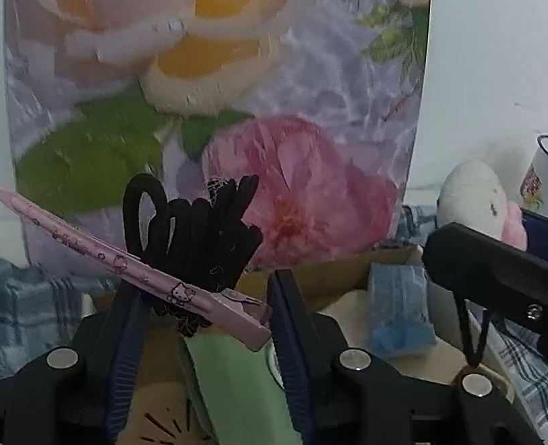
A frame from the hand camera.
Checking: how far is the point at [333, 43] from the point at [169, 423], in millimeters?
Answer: 247 mm
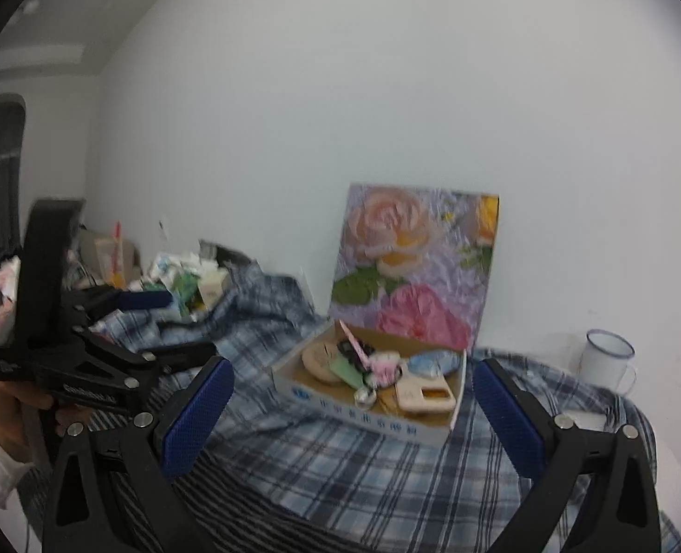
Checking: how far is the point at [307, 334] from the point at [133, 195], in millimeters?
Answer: 1266 mm
